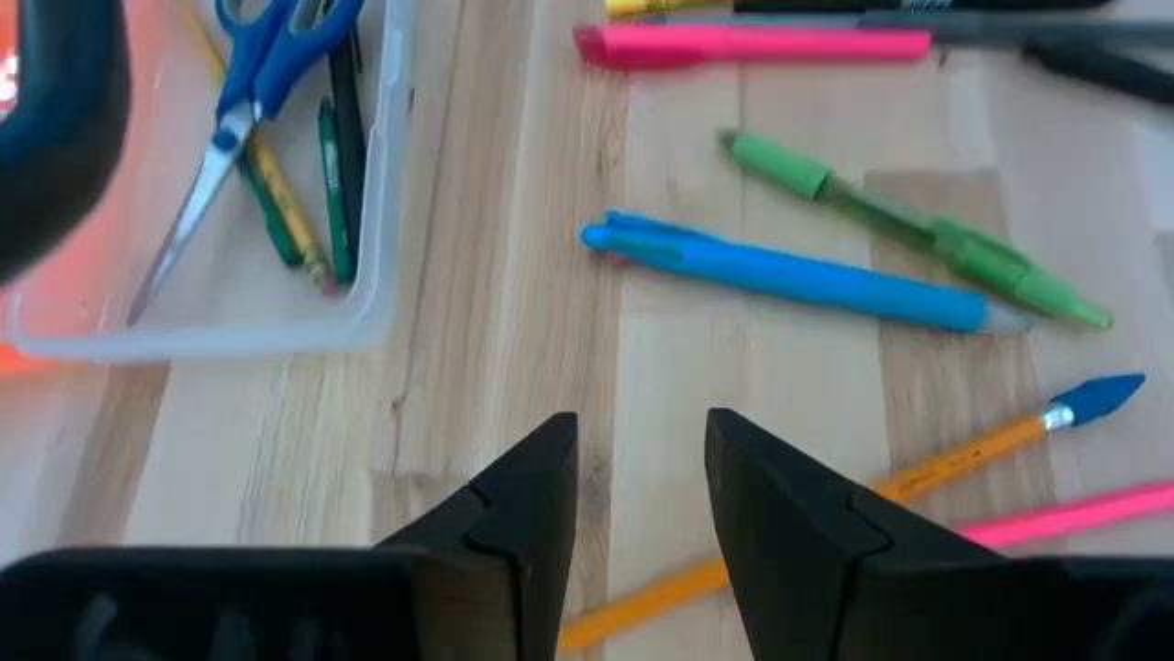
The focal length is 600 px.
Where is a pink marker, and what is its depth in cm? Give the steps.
Position in the image: (753, 46)
Edges: (578, 47), (930, 47)
Size in the image = 930 - 578 = 352 px
Actual size ~ 13.7 cm
Distance from the camera = focal length * actual size / size in the image = 600 * 13.7 / 352 = 23.4 cm
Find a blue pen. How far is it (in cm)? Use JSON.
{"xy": [789, 274], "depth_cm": 19.8}
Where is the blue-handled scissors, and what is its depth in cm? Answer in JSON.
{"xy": [259, 92], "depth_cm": 24.4}
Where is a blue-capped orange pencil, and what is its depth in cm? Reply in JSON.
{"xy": [954, 456], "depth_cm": 18.1}
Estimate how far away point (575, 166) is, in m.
0.236
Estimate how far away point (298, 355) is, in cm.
22.7
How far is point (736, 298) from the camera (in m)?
0.210
